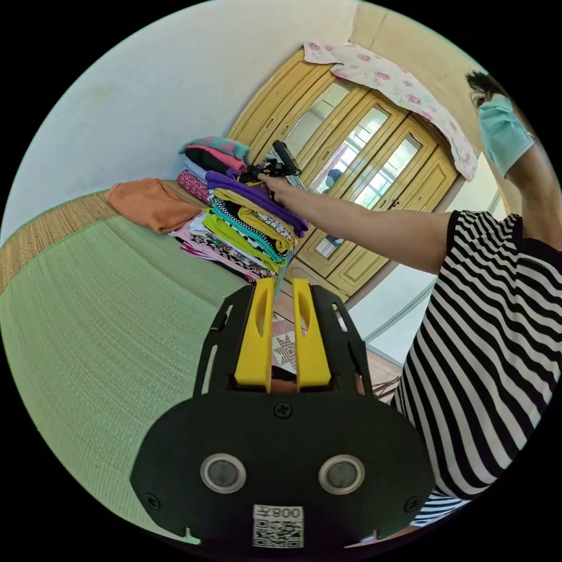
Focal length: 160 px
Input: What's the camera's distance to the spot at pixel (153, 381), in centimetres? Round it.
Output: 29 centimetres
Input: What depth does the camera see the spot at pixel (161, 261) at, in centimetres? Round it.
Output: 55 centimetres
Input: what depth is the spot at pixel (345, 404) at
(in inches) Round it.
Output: 2 inches
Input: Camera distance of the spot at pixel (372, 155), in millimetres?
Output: 1058 millimetres
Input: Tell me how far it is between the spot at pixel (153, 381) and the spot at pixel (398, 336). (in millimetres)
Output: 2761 millimetres
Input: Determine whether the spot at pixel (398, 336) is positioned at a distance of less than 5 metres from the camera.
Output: yep
